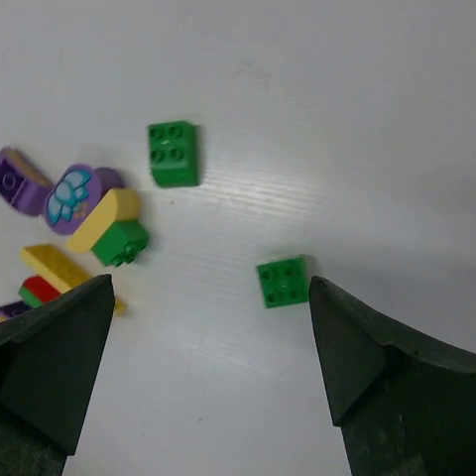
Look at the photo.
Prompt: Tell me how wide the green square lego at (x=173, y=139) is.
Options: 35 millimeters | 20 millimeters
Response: 35 millimeters

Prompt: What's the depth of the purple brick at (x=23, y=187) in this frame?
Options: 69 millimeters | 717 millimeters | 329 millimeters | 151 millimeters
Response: 329 millimeters

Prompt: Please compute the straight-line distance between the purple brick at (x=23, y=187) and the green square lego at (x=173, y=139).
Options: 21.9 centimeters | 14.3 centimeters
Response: 14.3 centimeters

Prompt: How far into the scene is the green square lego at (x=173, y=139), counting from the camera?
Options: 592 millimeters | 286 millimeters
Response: 286 millimeters

